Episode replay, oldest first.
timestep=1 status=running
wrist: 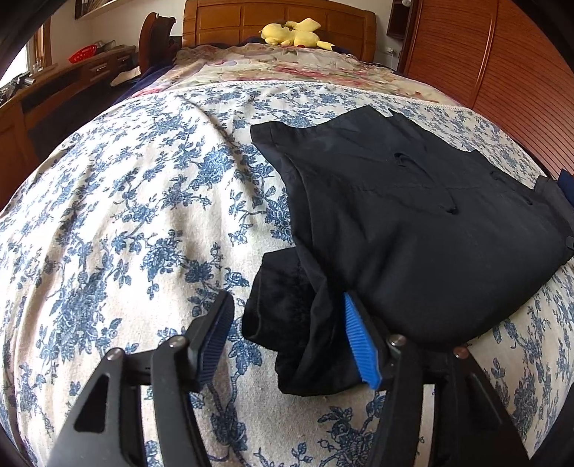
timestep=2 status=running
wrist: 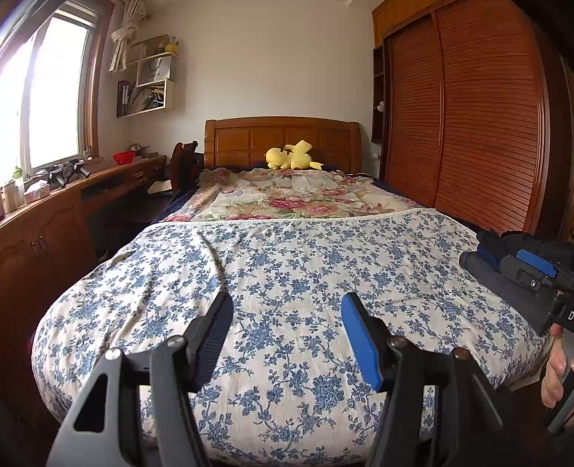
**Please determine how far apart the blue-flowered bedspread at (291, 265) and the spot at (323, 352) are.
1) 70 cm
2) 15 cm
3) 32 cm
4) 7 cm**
3

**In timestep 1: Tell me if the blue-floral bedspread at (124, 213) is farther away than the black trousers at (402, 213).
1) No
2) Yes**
2

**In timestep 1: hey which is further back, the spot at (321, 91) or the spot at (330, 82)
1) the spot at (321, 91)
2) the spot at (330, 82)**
2

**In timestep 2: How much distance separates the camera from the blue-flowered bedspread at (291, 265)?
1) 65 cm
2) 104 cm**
1

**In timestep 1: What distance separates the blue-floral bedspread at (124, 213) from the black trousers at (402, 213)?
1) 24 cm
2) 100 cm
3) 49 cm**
1

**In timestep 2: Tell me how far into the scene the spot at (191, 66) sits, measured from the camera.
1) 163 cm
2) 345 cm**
1

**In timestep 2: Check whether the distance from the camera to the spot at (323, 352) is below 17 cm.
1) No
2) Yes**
1

